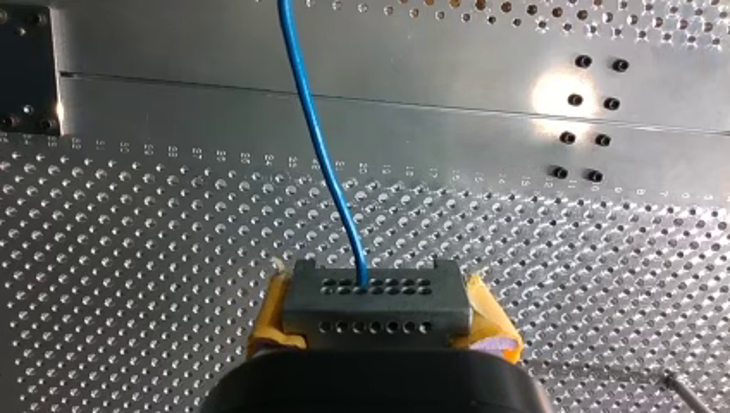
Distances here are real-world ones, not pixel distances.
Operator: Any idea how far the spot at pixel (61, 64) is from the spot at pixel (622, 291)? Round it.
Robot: Best guess: 52 centimetres.
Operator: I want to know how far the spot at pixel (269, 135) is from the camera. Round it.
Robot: Close to 43 centimetres.
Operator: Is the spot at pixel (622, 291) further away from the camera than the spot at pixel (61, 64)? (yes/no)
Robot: yes
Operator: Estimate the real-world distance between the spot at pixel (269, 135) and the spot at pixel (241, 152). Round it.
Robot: Around 3 centimetres, point to point.
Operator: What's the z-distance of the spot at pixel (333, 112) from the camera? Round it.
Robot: Maybe 43 centimetres.
